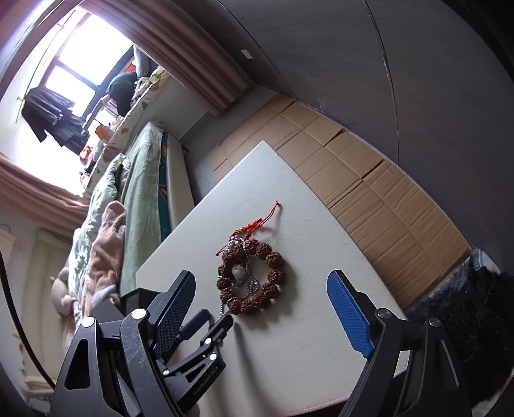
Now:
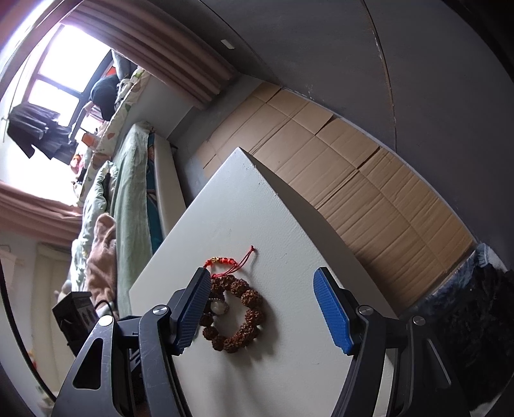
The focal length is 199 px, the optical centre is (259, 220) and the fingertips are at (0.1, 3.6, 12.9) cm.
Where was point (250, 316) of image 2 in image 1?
[273, 274]
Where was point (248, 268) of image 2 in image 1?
[274, 222]
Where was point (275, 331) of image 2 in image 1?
[295, 290]
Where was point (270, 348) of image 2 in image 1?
[287, 307]
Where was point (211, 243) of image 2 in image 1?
[234, 218]
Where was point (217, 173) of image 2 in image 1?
[242, 161]
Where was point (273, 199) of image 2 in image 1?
[296, 178]
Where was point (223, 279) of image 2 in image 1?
[248, 243]
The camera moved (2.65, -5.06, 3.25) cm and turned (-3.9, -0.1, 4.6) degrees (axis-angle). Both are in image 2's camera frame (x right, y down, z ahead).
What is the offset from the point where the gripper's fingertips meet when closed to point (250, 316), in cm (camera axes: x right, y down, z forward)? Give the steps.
Same point in image 1: (273, 274)
Lens distortion: too large to triangulate
Estimated depth ≈ 17.3 cm
Right of the camera ≈ -0.9 cm
Down from the camera ≈ 9.1 cm
From the fingertips = (right, down, depth) - fingertips = (-0.9, 9.1, 17.3) - (0.1, 3.6, 12.9) = (-1.0, 5.5, 4.4) cm
Between the fingers? no
